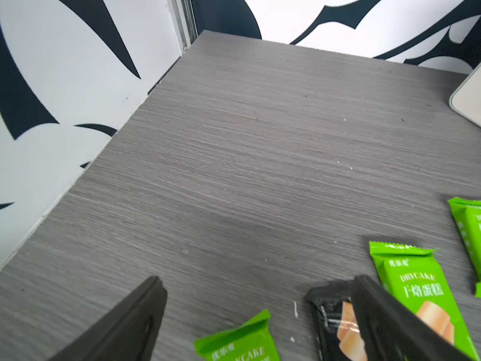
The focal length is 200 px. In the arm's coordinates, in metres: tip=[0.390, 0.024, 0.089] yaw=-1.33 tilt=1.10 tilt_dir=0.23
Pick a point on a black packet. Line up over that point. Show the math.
Black packet: at (332, 315)
Going straight down, the gripper lands at: (249, 307)
Gap right in the image: about 0.058 m
Gap up in the image: about -0.006 m
Image right, in the arm's axes = (cos(yaw), sin(yaw)) = (cos(-1.33), sin(-1.33)) = (0.238, -0.971)
Image up, in the arm's axes = (-sin(yaw), cos(yaw)) = (0.971, 0.238)
Move = gap right * image right + gap up * image up = 0.058 * (0.238, -0.971) + (-0.006) * (0.971, 0.238) = (0.008, -0.058) m
Goal = tip + move = (0.390, 0.024) + (0.008, -0.058) = (0.398, -0.034) m
Length of the move = sqrt(0.008^2 + (-0.058)^2) = 0.059 m
Lined up before moving (within 0.02 m)? 0.059 >= 0.02, so no
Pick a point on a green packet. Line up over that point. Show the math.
Green packet: at (241, 340)
Going straight down, the gripper lands at: (249, 307)
Gap right in the image: about -0.005 m
Gap up in the image: about -0.019 m
Image right, in the arm's axes = (cos(yaw), sin(yaw)) = (cos(-1.33), sin(-1.33)) = (0.238, -0.971)
Image up, in the arm's axes = (-sin(yaw), cos(yaw)) = (0.971, 0.238)
Move = gap right * image right + gap up * image up = -0.005 * (0.238, -0.971) + (-0.019) * (0.971, 0.238) = (-0.020, 0.000) m
Goal = tip + move = (0.390, 0.024) + (-0.020, 0.000) = (0.370, 0.024) m
Length of the move = sqrt((-0.020)^2 + 0.000^2) = 0.02000 m
Lined up before moving (within 0.02 m)? 0.02000 >= 0.02, so no
